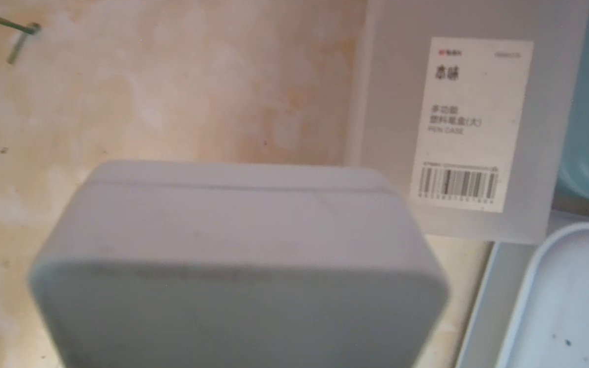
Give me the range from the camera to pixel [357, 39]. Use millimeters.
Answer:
147 millimeters.
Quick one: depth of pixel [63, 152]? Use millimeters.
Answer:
140 millimeters.
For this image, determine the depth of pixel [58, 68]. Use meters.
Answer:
0.136 meters.
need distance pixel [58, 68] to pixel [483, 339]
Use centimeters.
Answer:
21.4 centimeters.
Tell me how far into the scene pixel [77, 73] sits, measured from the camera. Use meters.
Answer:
0.137 meters.
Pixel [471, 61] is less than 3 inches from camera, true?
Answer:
No.
